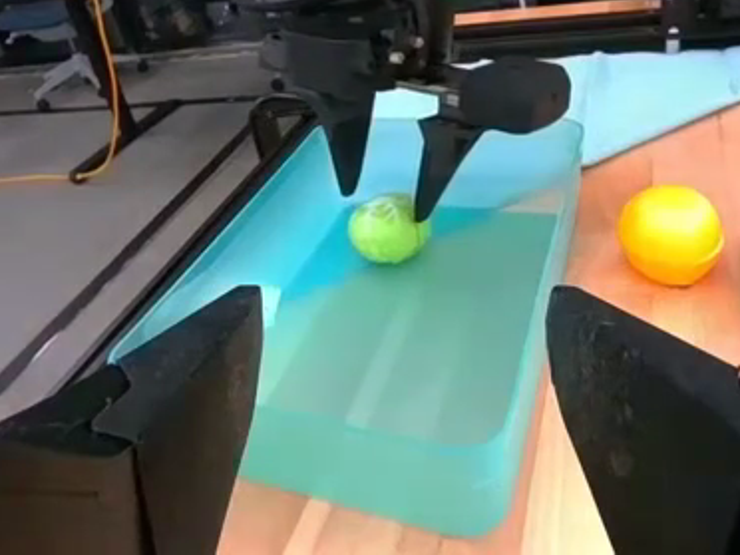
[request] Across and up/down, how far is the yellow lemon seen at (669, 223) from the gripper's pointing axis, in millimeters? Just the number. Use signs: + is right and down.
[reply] [158, 71]
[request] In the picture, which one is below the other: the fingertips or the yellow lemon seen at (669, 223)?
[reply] the fingertips
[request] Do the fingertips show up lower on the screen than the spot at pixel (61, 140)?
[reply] yes
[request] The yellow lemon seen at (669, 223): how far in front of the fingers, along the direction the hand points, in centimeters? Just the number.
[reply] 22.0
